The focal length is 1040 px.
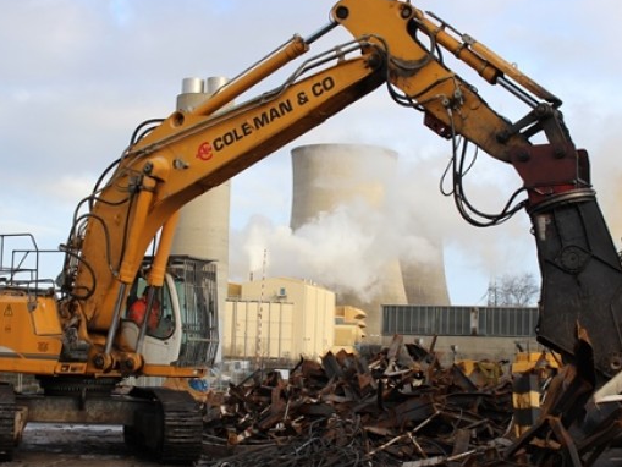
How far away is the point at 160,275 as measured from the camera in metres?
12.8

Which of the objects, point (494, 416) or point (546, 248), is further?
point (494, 416)

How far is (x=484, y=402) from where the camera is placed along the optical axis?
43.0 feet

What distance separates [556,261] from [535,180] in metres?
0.74

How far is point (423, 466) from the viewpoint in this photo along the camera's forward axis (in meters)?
9.07

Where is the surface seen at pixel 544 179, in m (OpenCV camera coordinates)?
(1.88, -0.44, 8.46)

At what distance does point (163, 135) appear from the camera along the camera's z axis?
40.4ft

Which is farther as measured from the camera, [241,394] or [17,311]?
[241,394]

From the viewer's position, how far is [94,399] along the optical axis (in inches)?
511

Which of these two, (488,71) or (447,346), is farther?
(447,346)

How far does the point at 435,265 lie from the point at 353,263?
4.75 m

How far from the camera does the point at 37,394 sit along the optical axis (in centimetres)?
1291

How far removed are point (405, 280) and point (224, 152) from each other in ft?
152

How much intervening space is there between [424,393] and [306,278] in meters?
50.6

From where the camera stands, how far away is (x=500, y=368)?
1781 centimetres

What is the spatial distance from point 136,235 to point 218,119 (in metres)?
1.76

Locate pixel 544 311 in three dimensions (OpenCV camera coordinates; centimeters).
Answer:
(179, 60, 803)

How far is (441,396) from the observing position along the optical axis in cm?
1299

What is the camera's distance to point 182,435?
12.2m

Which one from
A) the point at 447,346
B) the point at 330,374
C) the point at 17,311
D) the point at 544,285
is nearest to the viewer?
the point at 544,285

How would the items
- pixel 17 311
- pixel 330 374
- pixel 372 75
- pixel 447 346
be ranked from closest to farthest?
pixel 372 75 → pixel 17 311 → pixel 330 374 → pixel 447 346

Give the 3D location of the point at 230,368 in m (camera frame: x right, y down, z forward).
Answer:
(-3.62, 6.05, 46.28)

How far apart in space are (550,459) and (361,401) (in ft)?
23.7
